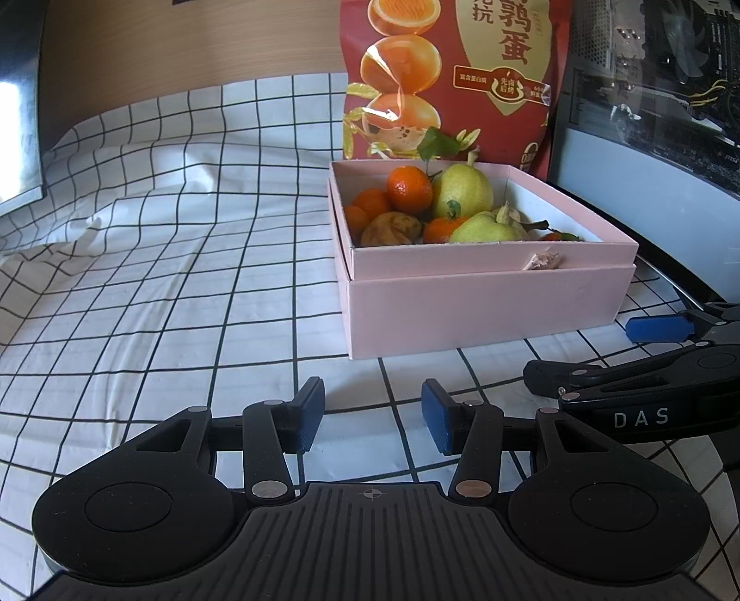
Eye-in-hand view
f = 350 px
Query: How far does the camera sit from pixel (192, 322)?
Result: About 21.5 cm
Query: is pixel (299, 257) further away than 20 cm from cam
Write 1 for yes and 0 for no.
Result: 1
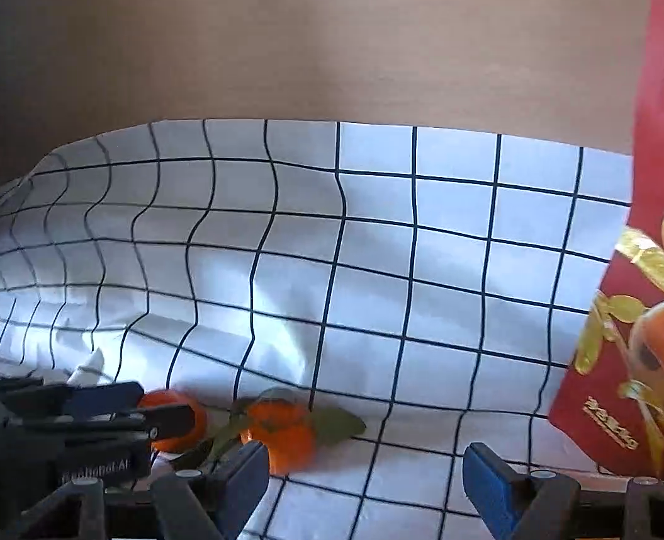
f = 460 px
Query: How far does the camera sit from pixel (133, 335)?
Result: About 30.6 cm
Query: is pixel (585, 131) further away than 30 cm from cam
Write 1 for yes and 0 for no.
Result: 0
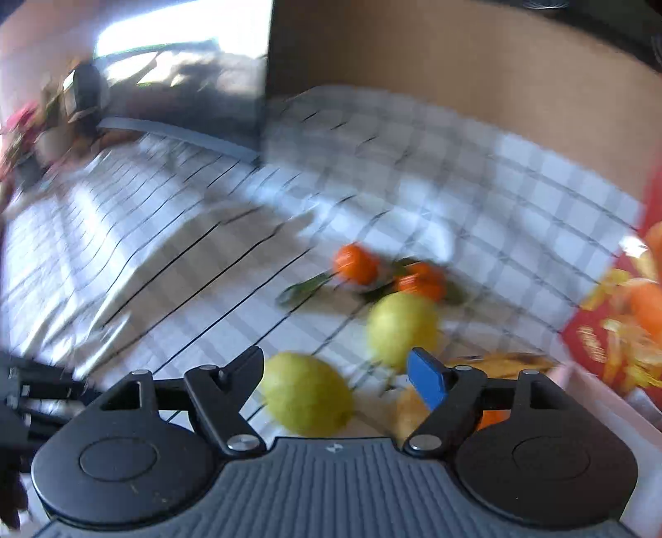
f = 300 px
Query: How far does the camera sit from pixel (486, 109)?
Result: About 25.7 cm
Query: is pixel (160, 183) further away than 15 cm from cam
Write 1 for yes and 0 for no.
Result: 1
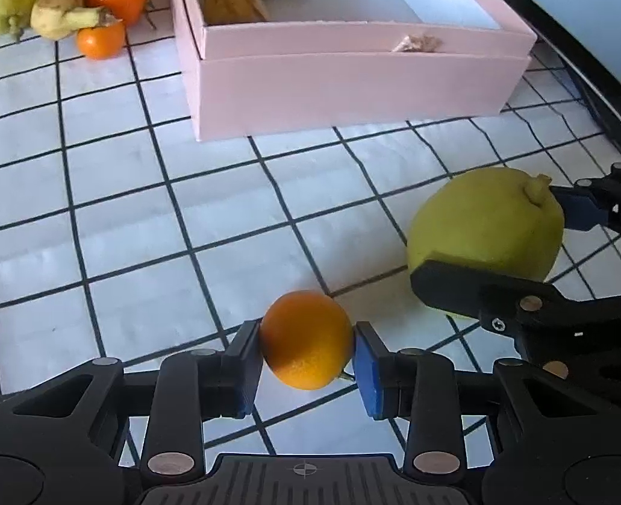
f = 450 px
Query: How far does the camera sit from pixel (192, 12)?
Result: About 18.1 cm
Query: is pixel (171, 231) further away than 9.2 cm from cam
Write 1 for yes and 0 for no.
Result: 1
